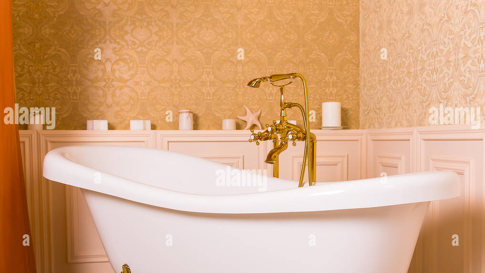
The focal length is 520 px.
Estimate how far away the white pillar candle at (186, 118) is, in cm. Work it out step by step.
Opposite edges: (185, 109), (185, 130)
Actual size ≈ 10.5 cm
Size in the image = 130 - 109 = 21 px
Distance from the camera = focal length * actual size / size in the image = 520 * 10.5 / 21 = 260.0 cm
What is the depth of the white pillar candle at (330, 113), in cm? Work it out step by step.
Opposite edges: (331, 101), (331, 128)
Actual size ≈ 14.0 cm
Size in the image = 128 - 101 = 27 px
Distance from the camera = focal length * actual size / size in the image = 520 * 14.0 / 27 = 269.6 cm
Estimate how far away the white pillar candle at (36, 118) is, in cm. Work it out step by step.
Opposite edges: (36, 107), (36, 130)
Actual size ≈ 11.5 cm
Size in the image = 130 - 107 = 23 px
Distance from the camera = focal length * actual size / size in the image = 520 * 11.5 / 23 = 260.0 cm
